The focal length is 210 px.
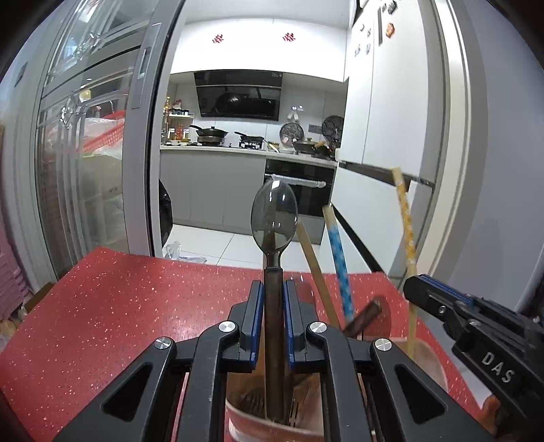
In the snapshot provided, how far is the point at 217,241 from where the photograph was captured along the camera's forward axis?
173.9cm

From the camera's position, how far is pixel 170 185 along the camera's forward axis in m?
1.786

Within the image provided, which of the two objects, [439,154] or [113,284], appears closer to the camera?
[113,284]

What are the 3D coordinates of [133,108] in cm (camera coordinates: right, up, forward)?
(-28.7, 25.2, 30.0)

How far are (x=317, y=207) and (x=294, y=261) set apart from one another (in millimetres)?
526

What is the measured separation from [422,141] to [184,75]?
7.233ft

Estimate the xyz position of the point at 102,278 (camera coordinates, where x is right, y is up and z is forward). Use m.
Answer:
(-0.343, -0.092, 0.308)

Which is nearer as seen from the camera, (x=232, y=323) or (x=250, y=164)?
(x=232, y=323)

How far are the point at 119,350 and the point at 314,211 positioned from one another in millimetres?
1750

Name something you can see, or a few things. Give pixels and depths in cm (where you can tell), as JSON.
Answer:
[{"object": "spoon", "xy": [274, 218], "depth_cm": 12.9}, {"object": "blue chopstick", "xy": [340, 265], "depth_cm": 13.7}, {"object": "pink holder", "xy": [425, 367]}]

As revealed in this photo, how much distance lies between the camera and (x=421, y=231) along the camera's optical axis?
452 millimetres

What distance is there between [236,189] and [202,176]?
0.335 metres

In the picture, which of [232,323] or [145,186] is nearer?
[232,323]

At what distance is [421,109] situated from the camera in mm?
366

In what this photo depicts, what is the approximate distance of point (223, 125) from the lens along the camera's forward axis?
199.7 centimetres

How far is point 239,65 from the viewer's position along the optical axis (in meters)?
1.432

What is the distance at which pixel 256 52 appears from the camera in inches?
54.08

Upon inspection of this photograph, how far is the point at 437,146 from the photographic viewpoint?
0.369 m
